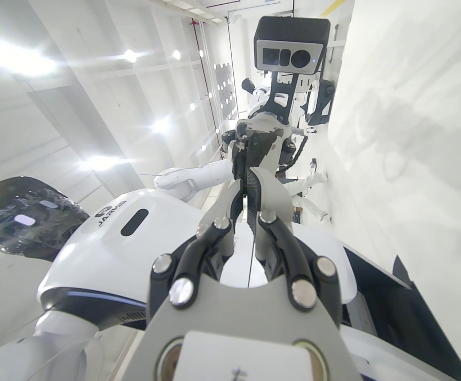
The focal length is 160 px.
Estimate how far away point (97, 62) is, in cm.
351.4
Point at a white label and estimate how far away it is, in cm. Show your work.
Pixel: (209, 356)
Edges: (180, 356), (309, 356)
Size in pixels = 309 − 180 = 129 px
Physical size ≈ 3.5 cm
Distance = focal length × physical size / size in pixels = 160 × 3.5 / 129 = 4.3 cm
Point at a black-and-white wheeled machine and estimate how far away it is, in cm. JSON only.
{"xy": [146, 262], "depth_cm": 30.5}
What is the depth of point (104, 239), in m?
0.310
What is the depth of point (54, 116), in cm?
311.9
